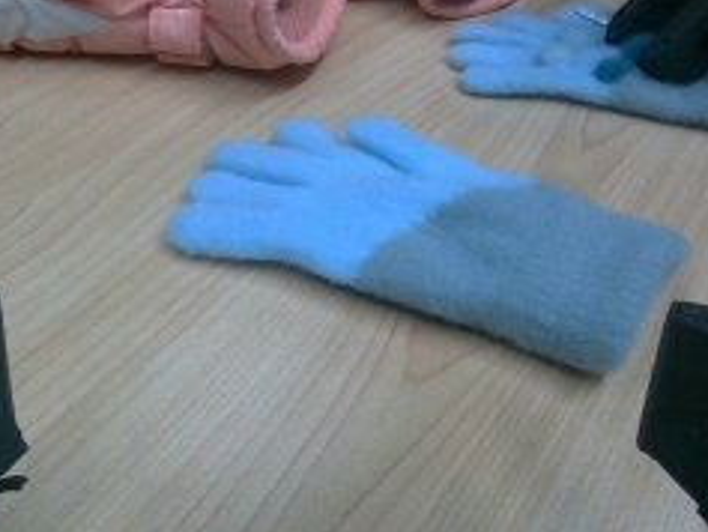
- depth reading for the spot at pixel [512, 46] (cm): 29
- depth reading for the spot at pixel [312, 31] (cm): 26
- farthest of the spot at pixel [216, 165] and the spot at pixel [509, 118]: spot at pixel [509, 118]
